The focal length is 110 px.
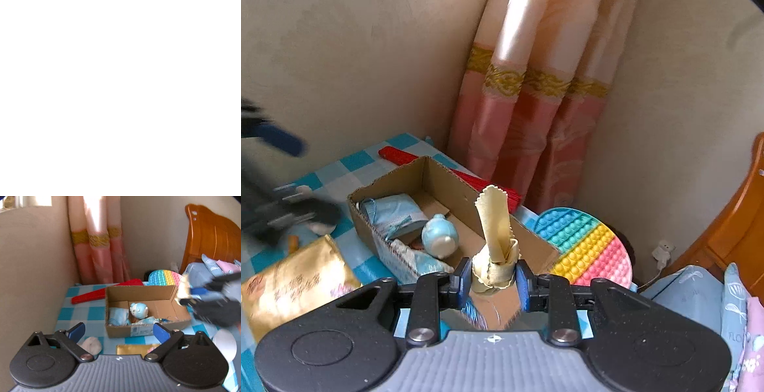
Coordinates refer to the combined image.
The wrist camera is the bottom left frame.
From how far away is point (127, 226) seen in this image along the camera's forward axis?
0.853 metres

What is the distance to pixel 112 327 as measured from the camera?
0.242 meters

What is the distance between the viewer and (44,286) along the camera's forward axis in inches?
10.58

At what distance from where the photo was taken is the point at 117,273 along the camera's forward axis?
63.4 centimetres

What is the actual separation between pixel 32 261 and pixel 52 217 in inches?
7.40

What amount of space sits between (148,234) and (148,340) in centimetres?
96.1

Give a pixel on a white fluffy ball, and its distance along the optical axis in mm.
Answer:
[91, 345], 244 mm

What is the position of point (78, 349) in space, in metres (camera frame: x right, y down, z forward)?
(-0.028, 0.036, 0.068)

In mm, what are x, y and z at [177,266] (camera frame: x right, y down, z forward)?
(671, -345, 1120)

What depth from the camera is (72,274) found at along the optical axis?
1.649ft

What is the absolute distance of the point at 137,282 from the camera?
1.385ft

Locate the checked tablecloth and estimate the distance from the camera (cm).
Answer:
[81,312], 35.8 cm

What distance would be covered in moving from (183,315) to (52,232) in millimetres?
491

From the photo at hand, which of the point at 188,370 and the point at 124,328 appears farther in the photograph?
the point at 124,328

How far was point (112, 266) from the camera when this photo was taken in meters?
0.583

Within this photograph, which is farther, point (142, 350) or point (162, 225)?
point (162, 225)

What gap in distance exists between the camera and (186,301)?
0.185 metres

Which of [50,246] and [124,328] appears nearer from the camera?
[124,328]

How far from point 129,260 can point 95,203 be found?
82.7 centimetres
